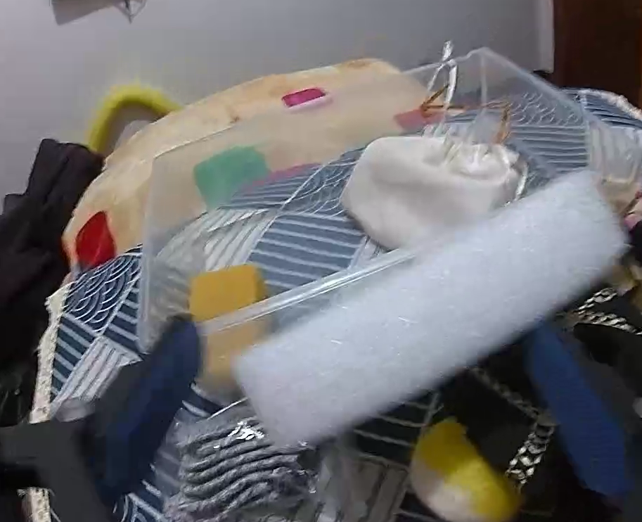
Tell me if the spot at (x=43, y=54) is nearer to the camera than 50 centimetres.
No.
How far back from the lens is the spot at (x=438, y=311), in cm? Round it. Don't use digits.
Eleven centimetres.
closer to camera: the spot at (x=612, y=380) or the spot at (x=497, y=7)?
The spot at (x=612, y=380).
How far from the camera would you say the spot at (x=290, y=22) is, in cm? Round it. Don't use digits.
One hundred forty-five centimetres.
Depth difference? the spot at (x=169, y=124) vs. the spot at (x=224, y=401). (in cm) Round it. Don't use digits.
Fifty-three centimetres.
